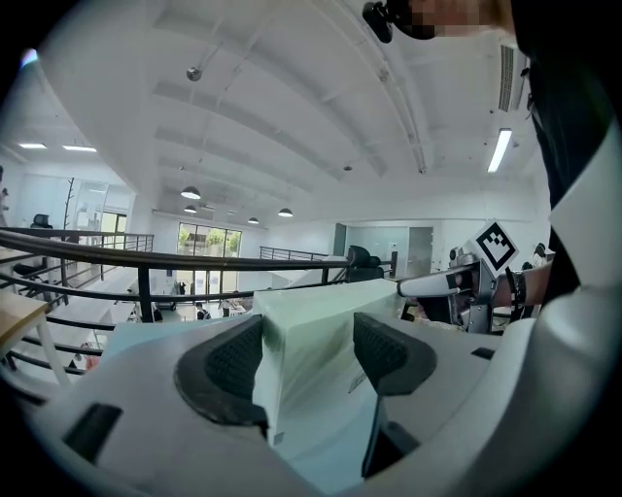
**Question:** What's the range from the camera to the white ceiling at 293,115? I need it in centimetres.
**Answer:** Estimated at 249.6 cm.

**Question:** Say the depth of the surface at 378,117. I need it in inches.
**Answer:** It's 83.6 in away.

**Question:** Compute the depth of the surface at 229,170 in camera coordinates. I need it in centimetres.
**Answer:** Estimated at 459.1 cm.

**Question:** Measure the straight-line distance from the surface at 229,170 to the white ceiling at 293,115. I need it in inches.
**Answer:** My estimate is 128.7 in.

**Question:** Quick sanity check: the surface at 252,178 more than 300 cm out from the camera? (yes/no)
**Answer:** yes

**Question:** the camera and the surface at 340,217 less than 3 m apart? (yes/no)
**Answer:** no

